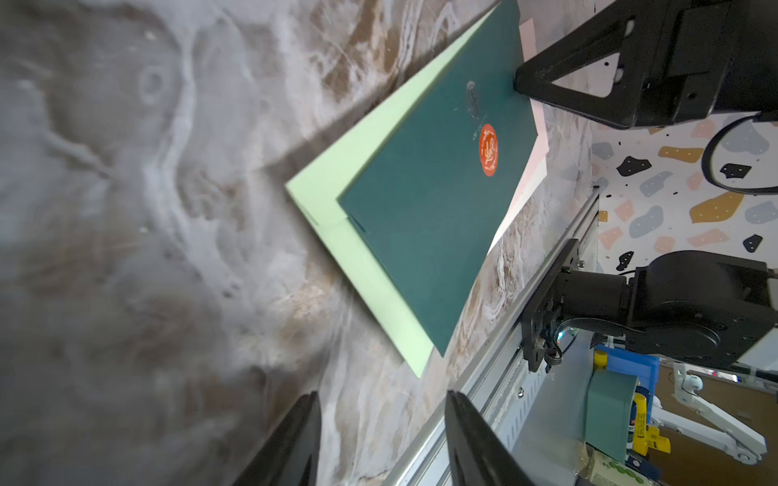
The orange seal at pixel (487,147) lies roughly sixteen centimetres from the fingertips.
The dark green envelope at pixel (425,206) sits eight centimetres from the gripper's fingertips.
